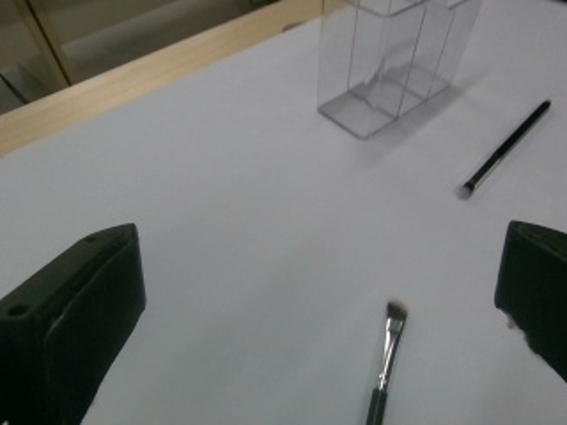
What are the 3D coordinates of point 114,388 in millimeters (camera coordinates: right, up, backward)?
(-88, -91, -198)

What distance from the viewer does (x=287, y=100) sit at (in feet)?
1.150

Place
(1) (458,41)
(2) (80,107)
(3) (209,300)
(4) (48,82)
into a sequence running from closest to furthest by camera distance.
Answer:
(3) (209,300)
(1) (458,41)
(2) (80,107)
(4) (48,82)

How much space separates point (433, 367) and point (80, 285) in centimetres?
19.0

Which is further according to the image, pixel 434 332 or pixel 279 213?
pixel 279 213

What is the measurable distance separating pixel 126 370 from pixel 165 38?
177.1cm

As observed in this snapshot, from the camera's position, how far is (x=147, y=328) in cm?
21.8

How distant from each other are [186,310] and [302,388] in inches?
3.10

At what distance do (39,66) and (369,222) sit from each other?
163.7 cm

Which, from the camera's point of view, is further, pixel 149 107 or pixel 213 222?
pixel 149 107

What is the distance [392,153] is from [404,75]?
0.195 ft

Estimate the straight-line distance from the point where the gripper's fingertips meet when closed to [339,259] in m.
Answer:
0.136

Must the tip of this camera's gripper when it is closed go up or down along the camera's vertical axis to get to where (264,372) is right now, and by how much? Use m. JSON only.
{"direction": "down", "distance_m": 0.077}

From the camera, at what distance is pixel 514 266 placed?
8.6 cm

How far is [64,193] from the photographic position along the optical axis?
0.283m

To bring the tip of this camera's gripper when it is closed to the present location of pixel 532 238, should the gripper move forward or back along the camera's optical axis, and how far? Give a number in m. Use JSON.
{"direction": "back", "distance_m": 0.032}

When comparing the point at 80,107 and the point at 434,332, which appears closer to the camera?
the point at 434,332

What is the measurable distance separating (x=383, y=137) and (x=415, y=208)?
7.7cm

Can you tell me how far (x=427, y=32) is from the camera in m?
0.276

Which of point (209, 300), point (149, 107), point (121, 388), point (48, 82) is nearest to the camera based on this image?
point (121, 388)

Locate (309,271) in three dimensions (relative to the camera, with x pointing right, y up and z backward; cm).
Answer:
(1.6, -3.7, -24.0)

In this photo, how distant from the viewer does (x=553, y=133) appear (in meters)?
0.318

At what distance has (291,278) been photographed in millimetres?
237

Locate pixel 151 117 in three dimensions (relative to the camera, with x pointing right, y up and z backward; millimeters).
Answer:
(-116, 83, -337)

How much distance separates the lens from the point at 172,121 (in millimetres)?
335

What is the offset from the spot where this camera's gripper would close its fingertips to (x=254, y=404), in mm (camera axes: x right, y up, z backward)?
(-24, -89, -79)

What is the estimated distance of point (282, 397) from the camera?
0.194m
